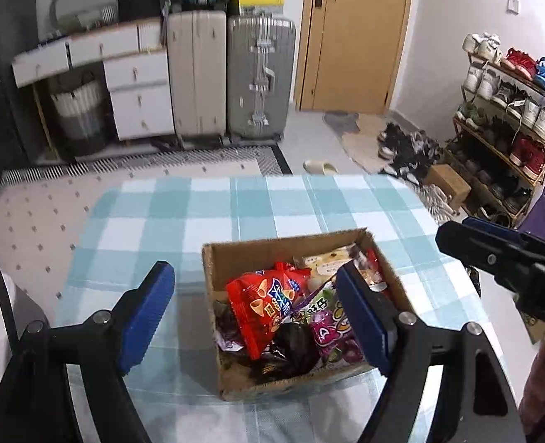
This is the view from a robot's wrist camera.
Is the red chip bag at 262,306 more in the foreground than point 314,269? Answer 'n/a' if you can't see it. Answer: Yes.
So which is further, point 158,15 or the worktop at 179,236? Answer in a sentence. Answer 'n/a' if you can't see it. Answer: It's point 158,15.
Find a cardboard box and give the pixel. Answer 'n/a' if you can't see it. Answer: 283,387
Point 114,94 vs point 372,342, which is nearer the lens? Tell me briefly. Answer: Should be point 372,342.
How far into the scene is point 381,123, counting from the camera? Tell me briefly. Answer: Looks like 233.8 cm.
